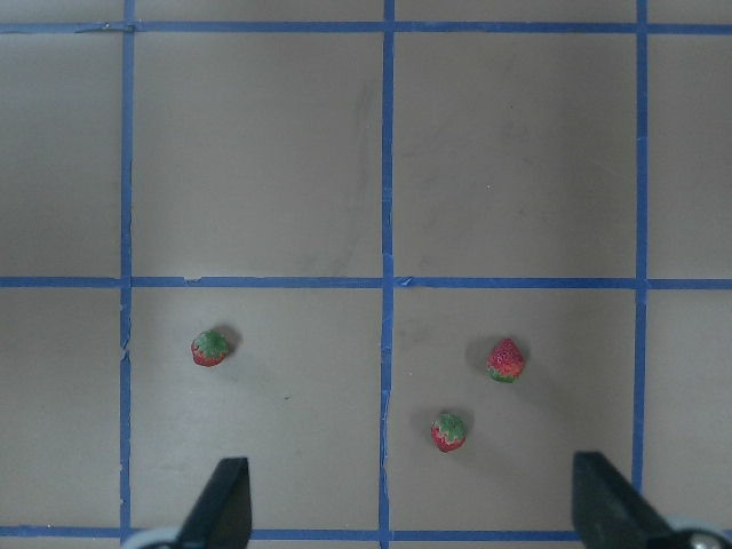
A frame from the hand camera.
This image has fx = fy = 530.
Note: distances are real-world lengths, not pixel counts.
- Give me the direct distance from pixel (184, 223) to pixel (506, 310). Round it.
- 31cm.
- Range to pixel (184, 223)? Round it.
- 49cm.
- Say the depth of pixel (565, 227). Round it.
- 49cm.
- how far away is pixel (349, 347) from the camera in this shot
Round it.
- 49cm.
